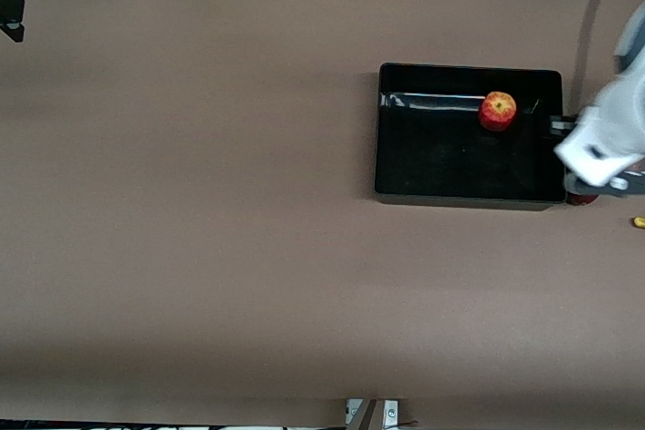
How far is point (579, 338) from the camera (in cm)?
100.0
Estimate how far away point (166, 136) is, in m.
1.118
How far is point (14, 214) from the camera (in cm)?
106.9
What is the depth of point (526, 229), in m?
1.062
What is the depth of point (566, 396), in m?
0.972
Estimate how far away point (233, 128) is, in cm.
112.5
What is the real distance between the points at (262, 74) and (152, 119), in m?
0.224
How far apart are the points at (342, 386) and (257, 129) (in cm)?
48.6
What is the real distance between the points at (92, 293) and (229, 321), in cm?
24.4
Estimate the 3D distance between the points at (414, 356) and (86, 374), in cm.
54.4
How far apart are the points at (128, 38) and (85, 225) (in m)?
0.379
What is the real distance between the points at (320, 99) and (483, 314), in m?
0.496
